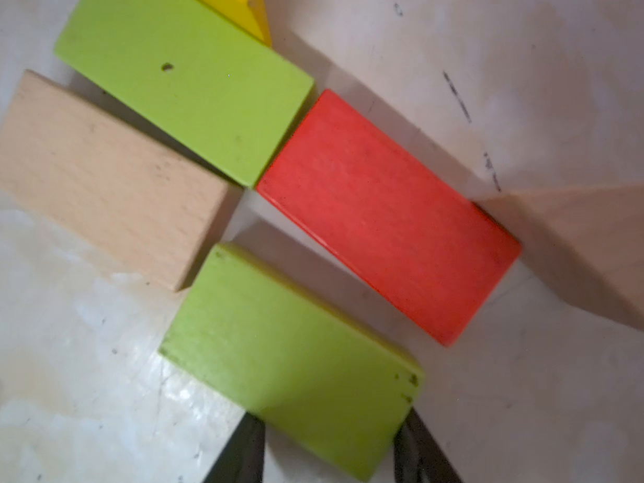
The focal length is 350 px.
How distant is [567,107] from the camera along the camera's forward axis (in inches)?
3.86

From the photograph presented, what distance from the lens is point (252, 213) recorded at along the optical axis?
0.334 ft

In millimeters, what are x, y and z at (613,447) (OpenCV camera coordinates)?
(82, 54, 101)

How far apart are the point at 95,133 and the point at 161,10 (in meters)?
0.033

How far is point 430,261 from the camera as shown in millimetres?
86

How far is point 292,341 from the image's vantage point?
0.087 metres

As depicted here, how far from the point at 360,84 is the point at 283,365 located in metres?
0.074

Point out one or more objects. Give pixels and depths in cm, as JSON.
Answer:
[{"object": "lime green block", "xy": [292, 361], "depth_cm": 8.7}, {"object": "table", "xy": [577, 57], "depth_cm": 9.7}, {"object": "red block", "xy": [386, 214], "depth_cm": 8.6}, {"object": "tan block", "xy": [109, 175], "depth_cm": 8.9}]

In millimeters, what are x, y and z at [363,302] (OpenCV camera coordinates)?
(12, 16, 102)

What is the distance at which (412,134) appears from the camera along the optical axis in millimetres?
100

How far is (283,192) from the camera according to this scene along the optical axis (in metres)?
0.087

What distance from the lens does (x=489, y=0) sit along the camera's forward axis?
0.098 m

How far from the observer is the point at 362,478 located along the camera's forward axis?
0.088 metres

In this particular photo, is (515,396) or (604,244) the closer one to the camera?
(604,244)

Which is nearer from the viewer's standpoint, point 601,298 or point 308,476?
point 601,298

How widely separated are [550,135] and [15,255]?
0.159 meters

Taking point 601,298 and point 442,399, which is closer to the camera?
point 601,298

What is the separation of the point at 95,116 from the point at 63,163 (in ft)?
0.045
